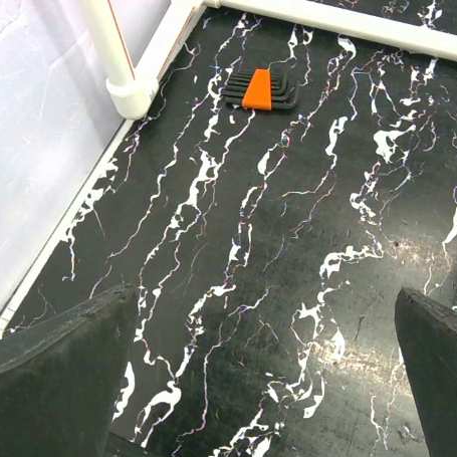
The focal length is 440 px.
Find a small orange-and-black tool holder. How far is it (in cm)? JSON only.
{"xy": [256, 89], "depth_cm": 46.7}
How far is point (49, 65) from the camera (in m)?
0.369
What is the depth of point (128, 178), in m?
0.436
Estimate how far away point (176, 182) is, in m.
0.435
